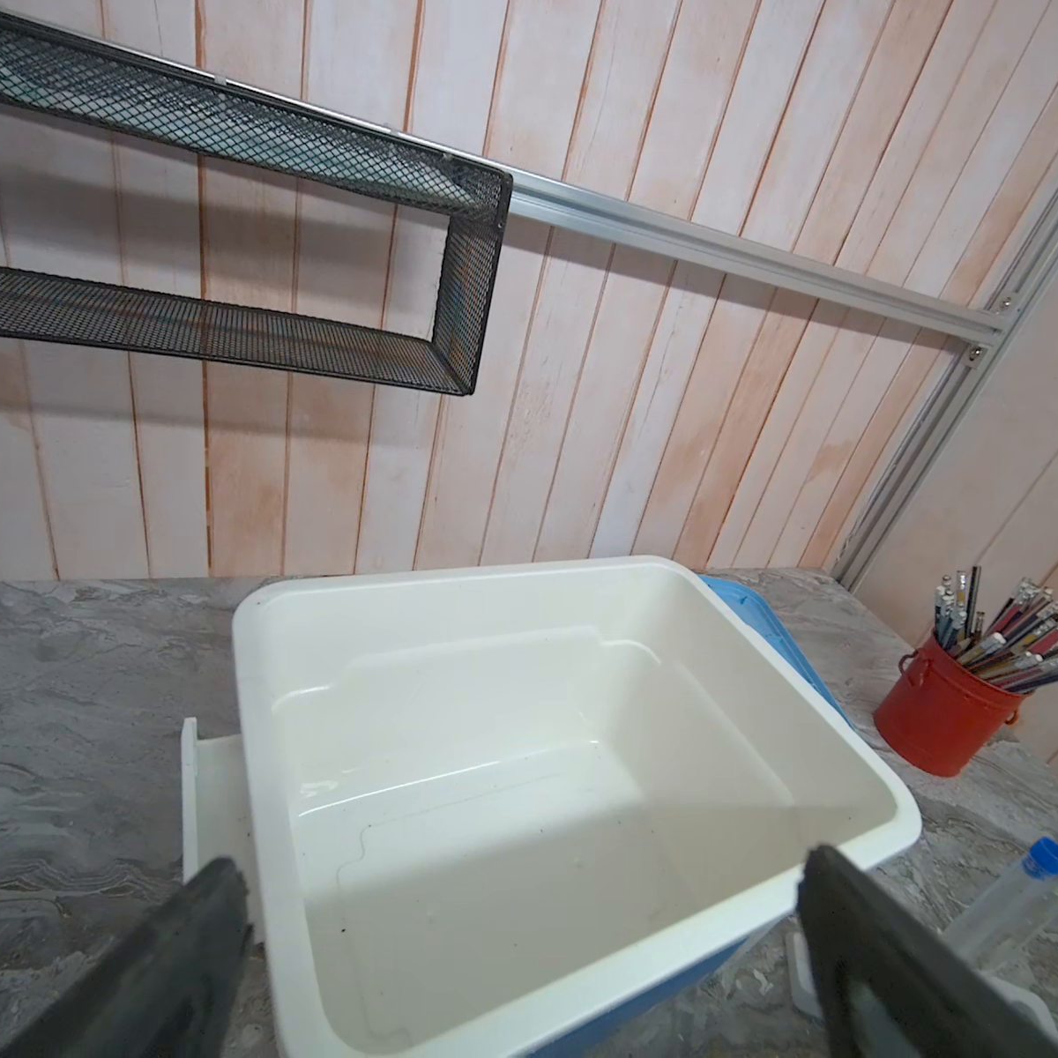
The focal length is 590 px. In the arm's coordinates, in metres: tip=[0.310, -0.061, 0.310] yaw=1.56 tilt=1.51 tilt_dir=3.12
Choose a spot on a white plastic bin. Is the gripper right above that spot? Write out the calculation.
White plastic bin: pixel (553, 777)
Spot straight below the gripper: below the image
Error right in the image: about 0.095 m
Error up in the image: about 0.276 m
Image right, in the arm's axes = (cos(yaw), sin(yaw)) = (cos(1.56), sin(1.56)) = (0.011, 1.000)
Image up, in the arm's axes = (-sin(yaw), cos(yaw)) = (-1.000, 0.011)
Move = error right * image right + error up * image up = 0.095 * (0.011, 1.000) + 0.276 * (-1.000, 0.011) = (-0.275, 0.098) m
New position = tip + move = (0.310, -0.061) + (-0.275, 0.098) = (0.035, 0.037) m
Length of the move = sqrt((-0.275)^2 + 0.098^2) = 0.292 m
Lined up (within 0.02 m)? 0.292 >= 0.02, so no
